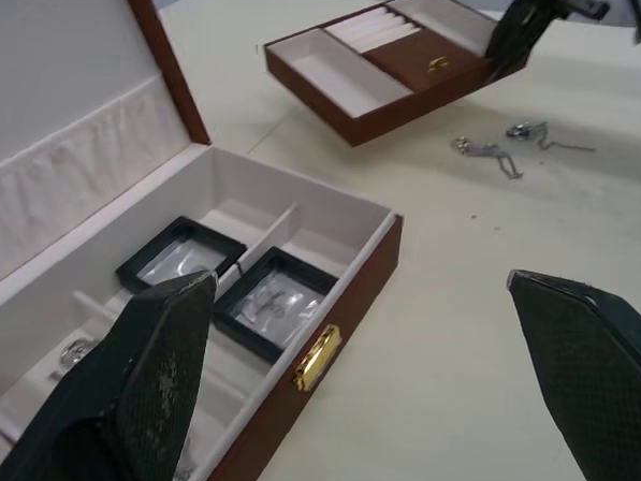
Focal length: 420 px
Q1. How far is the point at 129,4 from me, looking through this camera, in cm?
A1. Around 28.6 cm.

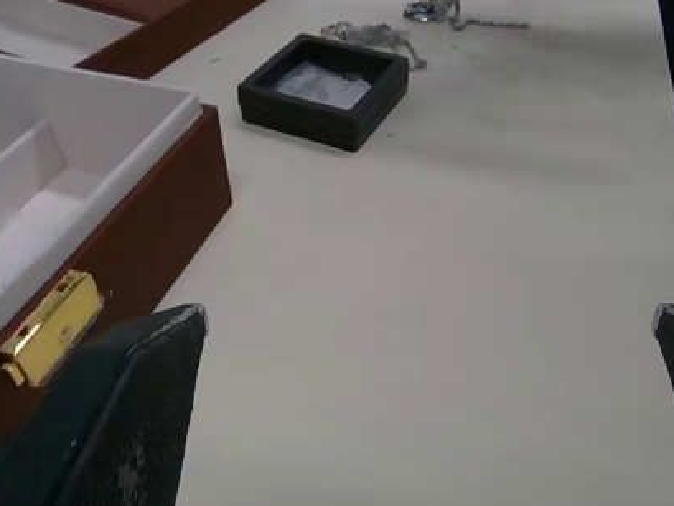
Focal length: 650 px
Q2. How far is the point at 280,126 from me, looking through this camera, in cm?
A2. Around 33.5 cm.

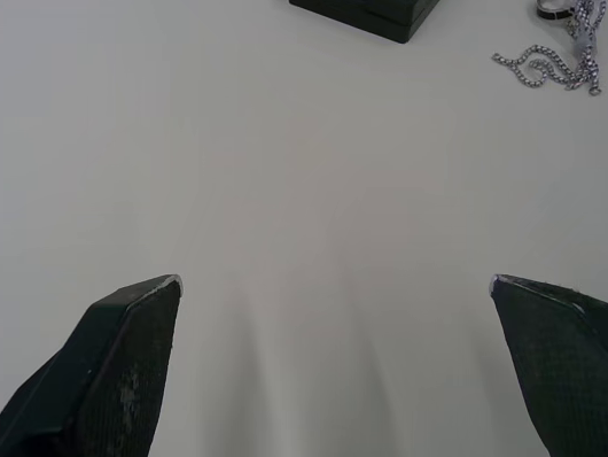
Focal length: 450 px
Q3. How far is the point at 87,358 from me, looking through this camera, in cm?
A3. Around 6.1 cm.

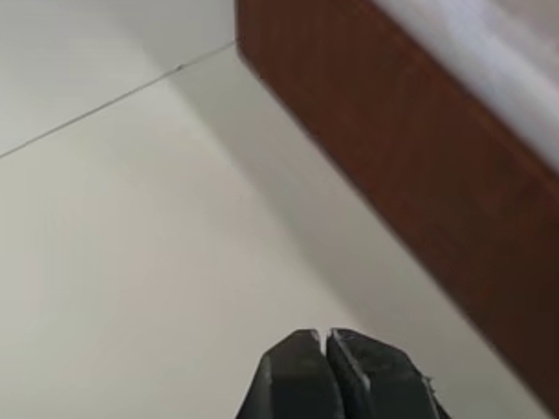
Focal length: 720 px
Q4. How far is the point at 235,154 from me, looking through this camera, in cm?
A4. Around 20.3 cm.

